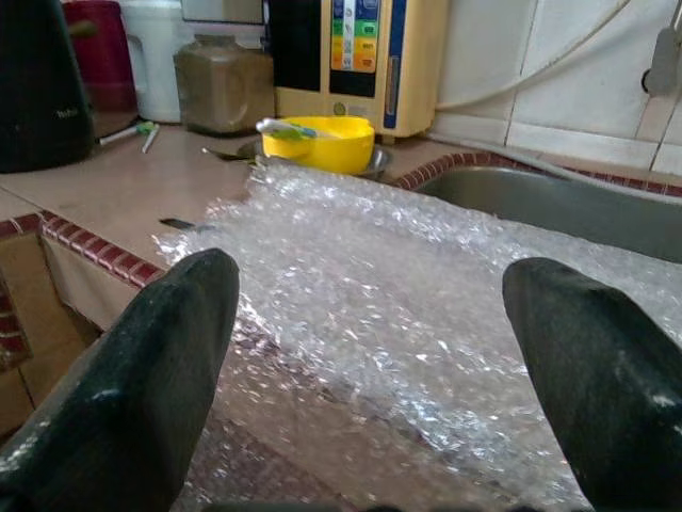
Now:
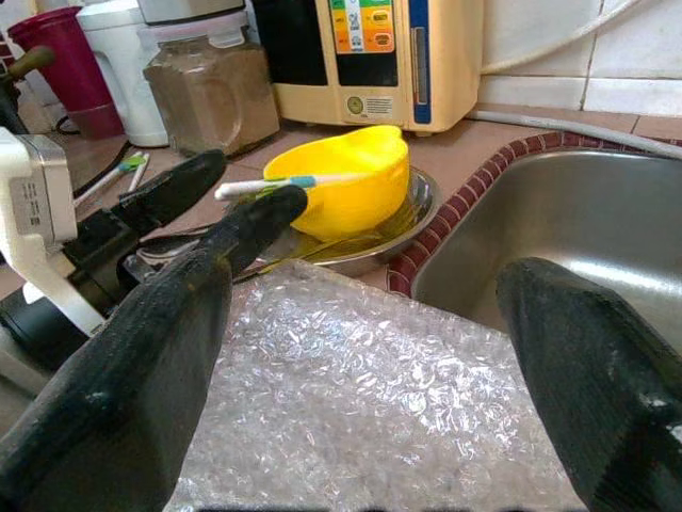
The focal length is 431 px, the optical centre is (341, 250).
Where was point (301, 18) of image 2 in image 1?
[307, 39]
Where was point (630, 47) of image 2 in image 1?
[538, 103]
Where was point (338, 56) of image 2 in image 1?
[331, 70]
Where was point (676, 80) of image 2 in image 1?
[566, 130]
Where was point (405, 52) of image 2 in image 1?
[382, 74]
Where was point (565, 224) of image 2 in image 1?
hidden
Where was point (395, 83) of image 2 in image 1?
[373, 96]
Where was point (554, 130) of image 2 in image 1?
[483, 151]
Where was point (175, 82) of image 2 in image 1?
[201, 67]
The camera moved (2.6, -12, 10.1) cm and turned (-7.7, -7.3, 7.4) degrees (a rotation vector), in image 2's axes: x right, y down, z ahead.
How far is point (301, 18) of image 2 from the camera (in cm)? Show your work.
Same point in image 1: (307, 39)
Lens distortion: small
Corrected for the turn = (307, 39) rotated by (7.7, 7.3, -7.4) degrees = (329, -33)
Parallax in y = -33 - 18 = -51 px
Pixels from centre = -33 - 250 = -283 px
Depth = (focal length · move down - pixels from centre · move ahead) / parallax = (431 · (-12) - (-283) · 10.1) / (-51) = (-5172 - (-2858.3)) / (-51) = -2313.7 / (-51) = 45.4 cm
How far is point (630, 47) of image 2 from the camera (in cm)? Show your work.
Same point in image 1: (538, 103)
Lens distortion: small
Corrected for the turn = (538, 103) rotated by (7.7, 7.3, -7.4) degrees = (596, -11)
Parallax in y = -11 - 47 = -58 px
Pixels from centre = -11 - 250 = -261 px
Depth = (focal length · move down - pixels from centre · move ahead) / parallax = (431 · (-12) - (-261) · 10.1) / (-58) = (-5172 - (-2636.1)) / (-58) = -2535.9 / (-58) = 43.7 cm
